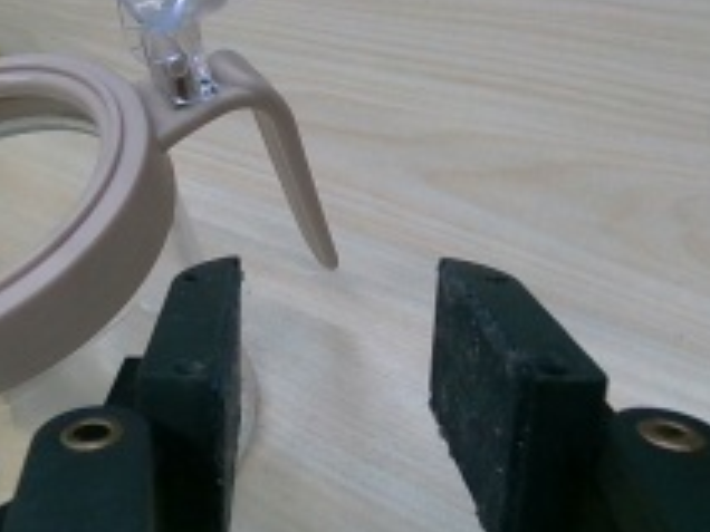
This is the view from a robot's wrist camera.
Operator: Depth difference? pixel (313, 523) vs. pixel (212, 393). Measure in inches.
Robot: 4.1 inches.
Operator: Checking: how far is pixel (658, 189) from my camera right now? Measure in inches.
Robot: 9.1 inches.
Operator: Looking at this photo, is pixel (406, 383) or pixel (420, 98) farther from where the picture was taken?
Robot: Pixel (420, 98).
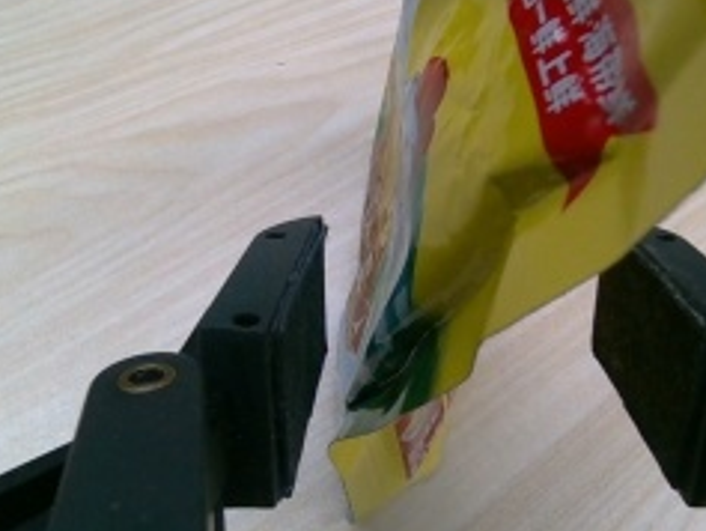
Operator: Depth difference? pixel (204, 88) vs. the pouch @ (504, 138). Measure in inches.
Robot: 6.6 inches.
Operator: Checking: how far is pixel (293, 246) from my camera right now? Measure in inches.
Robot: 3.9 inches.
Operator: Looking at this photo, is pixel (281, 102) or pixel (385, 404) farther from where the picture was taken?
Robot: Pixel (281, 102).
